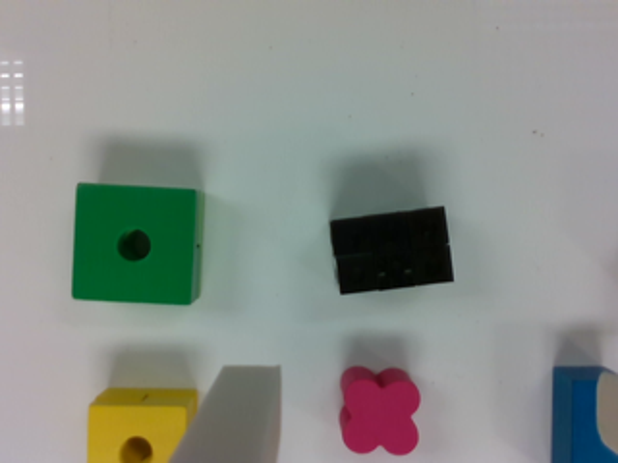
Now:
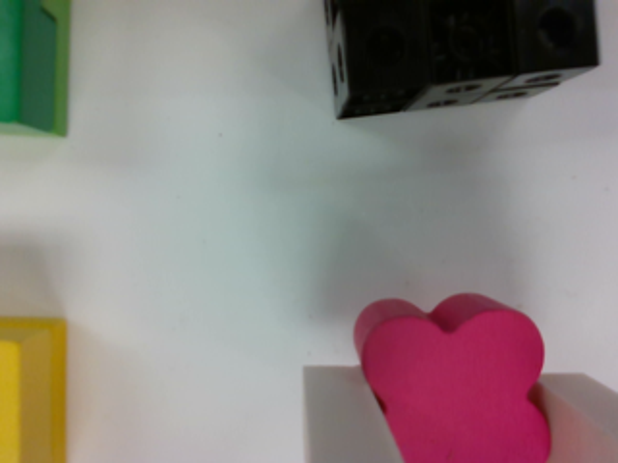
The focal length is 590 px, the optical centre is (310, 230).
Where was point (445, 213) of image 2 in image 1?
[392, 333]
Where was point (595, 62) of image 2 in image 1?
[452, 279]
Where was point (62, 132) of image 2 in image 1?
[199, 294]
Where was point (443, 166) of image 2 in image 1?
[391, 309]
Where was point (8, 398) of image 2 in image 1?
[181, 432]
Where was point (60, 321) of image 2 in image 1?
[195, 390]
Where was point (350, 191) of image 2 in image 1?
[343, 322]
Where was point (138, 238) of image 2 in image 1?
[234, 347]
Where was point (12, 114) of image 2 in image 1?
[186, 301]
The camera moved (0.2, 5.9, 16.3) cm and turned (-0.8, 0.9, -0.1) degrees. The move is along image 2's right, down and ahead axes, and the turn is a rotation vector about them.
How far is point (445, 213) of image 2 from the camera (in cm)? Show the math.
Same point in image 1: (392, 333)
Lens distortion: small
With the camera's turn undone = (392, 333) rotated by (0.8, -0.9, 0.1) degrees = (382, 324)
Shift in y = 324 − 213 = 111 px
Pixels from centre = 324 − 230 = 94 px
Depth = (focal length × move down − pixels from centre × move ahead) ÷ shift = (590 × 5.9 − 94 × 16.3) ÷ 111 = (3481 − 1532.2) ÷ 111 = 1948.8 ÷ 111 = 17.6 cm
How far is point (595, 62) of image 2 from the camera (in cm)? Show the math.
Same point in image 1: (452, 279)
Lens distortion: small
With the camera's turn undone = (452, 279) rotated by (0.8, -0.9, 0.1) degrees = (442, 271)
Shift in y = 271 − 62 = 209 px
Pixels from centre = 271 − 230 = 41 px
Depth = (focal length × move down − pixels from centre × move ahead) ÷ shift = (590 × 5.9 − 41 × 16.3) ÷ 209 = (3481 − 668.3) ÷ 209 = 2812.7 ÷ 209 = 13.5 cm
